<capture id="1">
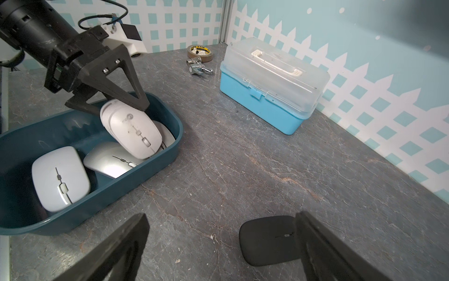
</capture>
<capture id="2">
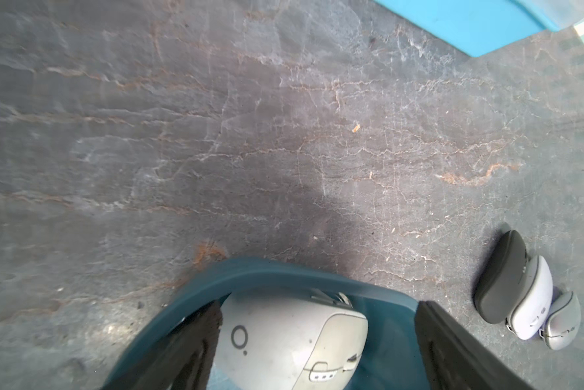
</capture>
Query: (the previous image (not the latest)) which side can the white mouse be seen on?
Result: left
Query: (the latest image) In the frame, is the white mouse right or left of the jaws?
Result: right
